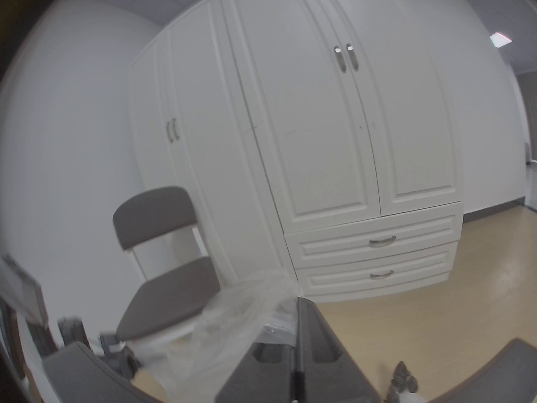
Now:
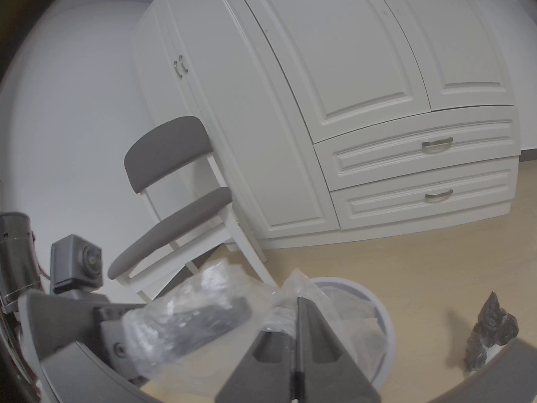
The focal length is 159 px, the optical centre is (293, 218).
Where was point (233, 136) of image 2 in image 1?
[216, 212]
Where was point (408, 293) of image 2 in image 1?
[351, 351]
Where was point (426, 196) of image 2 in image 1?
[371, 275]
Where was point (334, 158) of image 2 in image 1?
[299, 246]
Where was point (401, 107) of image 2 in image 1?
[357, 214]
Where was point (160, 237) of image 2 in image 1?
[167, 321]
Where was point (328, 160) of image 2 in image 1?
[295, 247]
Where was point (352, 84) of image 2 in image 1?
[320, 193]
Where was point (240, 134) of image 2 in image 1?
[222, 212]
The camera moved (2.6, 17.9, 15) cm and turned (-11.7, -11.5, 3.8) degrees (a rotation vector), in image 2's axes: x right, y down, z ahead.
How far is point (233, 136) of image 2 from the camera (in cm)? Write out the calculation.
Match in image 1: (216, 212)
Lens distortion: too large to triangulate
Estimated depth ≈ 57.9 cm
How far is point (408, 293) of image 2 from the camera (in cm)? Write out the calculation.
Match in image 1: (351, 351)
Lens distortion: too large to triangulate
Estimated depth ≈ 38.2 cm
